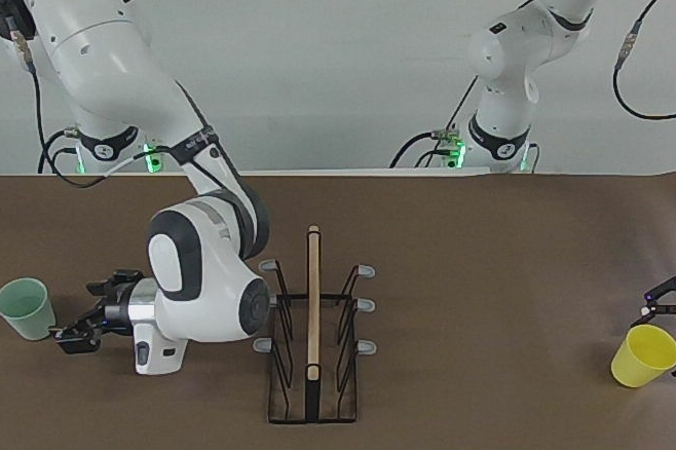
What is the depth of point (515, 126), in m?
1.267
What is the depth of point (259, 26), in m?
1.656
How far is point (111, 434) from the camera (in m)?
0.927
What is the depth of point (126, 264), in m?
1.110
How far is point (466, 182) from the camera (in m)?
1.247
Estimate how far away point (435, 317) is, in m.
1.059
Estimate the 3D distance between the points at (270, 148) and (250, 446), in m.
1.283
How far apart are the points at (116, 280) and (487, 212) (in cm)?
69.3
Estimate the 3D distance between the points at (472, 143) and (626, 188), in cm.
31.7
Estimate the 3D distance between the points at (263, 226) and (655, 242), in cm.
78.0
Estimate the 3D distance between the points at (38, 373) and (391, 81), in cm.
129.5
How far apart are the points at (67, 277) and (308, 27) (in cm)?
98.1
